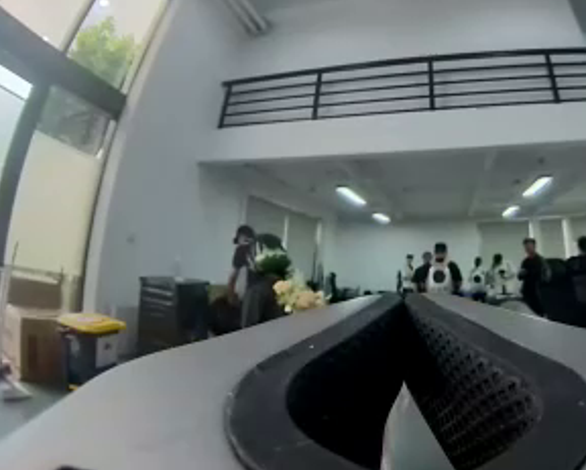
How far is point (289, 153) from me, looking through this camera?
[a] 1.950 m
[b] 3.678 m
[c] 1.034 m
[b] 3.678 m
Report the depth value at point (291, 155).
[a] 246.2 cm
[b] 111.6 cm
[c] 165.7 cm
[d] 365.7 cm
[d] 365.7 cm
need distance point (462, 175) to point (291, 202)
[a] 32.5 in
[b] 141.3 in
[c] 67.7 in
[b] 141.3 in
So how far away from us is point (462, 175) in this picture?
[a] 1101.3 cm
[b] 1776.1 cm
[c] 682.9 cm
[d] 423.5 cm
[d] 423.5 cm
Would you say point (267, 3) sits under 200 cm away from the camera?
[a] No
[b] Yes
[a] No
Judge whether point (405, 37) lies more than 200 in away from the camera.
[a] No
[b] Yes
[a] No
